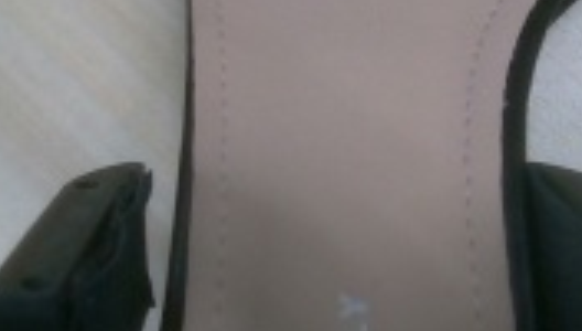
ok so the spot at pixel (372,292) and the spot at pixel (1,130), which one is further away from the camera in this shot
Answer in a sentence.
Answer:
Measured from the camera, the farther of the spot at pixel (372,292) and the spot at pixel (1,130) is the spot at pixel (1,130).
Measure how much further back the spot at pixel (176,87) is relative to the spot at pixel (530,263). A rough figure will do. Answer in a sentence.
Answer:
Depth-wise, the spot at pixel (176,87) exceeds the spot at pixel (530,263) by 49 mm.
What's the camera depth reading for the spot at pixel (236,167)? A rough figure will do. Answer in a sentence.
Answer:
The spot at pixel (236,167) lies at roughly 90 mm from the camera.
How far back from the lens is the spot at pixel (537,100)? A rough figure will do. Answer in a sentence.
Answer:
In this image, the depth of the spot at pixel (537,100) is roughly 133 mm.
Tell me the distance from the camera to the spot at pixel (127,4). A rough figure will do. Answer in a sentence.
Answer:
The camera sees the spot at pixel (127,4) at a depth of 139 mm.
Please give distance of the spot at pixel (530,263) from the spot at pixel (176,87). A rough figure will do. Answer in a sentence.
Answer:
The distance from the spot at pixel (530,263) to the spot at pixel (176,87) is 76 mm.
